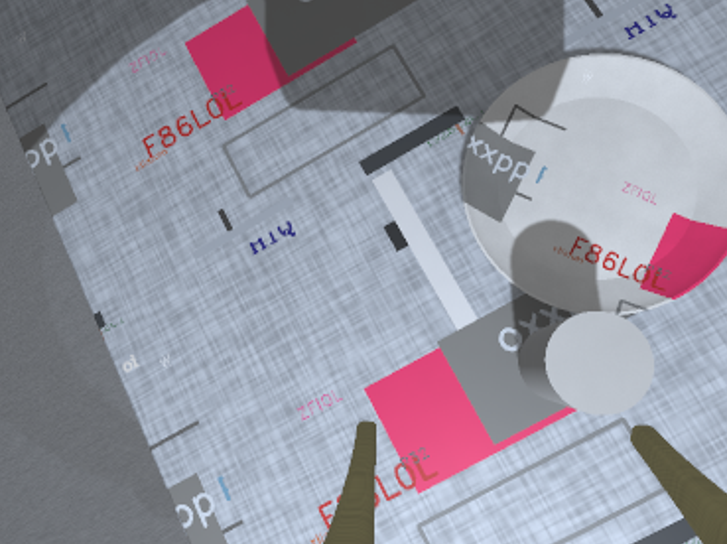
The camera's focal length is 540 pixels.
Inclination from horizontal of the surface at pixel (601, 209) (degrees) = 0°
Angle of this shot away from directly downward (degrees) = 13°
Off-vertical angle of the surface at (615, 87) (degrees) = 66°
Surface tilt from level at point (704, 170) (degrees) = 22°
